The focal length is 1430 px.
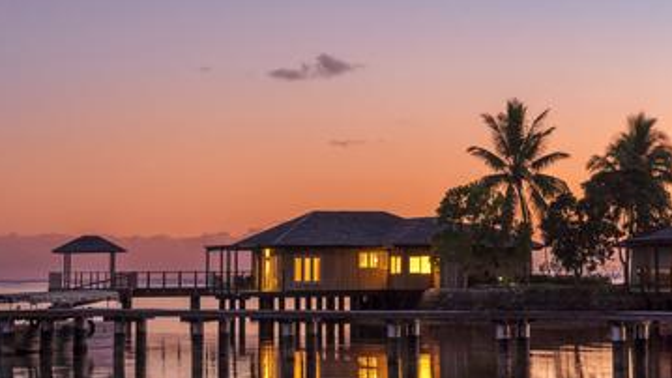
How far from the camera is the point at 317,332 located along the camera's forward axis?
73.3 metres

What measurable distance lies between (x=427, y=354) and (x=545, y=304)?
13987mm

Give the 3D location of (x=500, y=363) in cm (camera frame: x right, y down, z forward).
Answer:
(604, 643, 5349)

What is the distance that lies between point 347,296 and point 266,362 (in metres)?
19.0

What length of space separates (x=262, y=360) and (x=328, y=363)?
11.6ft

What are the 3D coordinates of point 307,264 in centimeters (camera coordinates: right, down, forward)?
(-149, 400, 7581)

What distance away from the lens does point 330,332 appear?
76.6 meters

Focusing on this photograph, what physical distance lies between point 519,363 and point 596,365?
2875mm

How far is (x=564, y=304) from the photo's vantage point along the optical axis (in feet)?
238

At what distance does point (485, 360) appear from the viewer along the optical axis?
2232 inches

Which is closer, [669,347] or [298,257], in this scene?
[669,347]

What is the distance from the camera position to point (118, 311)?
60604 millimetres

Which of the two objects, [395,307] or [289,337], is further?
[395,307]

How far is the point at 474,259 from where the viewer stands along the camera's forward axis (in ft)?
248

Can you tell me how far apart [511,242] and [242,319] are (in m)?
18.9

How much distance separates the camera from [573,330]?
3149 inches

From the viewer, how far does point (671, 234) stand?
70.4 meters

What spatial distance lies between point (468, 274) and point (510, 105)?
398 inches

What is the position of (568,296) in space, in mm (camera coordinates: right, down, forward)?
(11555, 5359, 72727)

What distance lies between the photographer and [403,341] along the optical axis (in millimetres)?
70546

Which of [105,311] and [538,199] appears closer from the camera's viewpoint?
[105,311]
